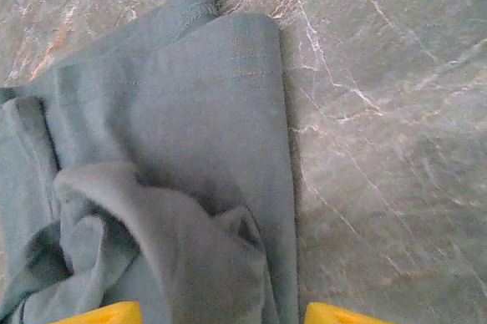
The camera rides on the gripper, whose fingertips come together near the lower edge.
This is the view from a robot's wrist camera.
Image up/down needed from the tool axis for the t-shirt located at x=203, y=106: up
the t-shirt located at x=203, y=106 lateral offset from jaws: left: 10 mm
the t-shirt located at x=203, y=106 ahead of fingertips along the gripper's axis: 97 mm
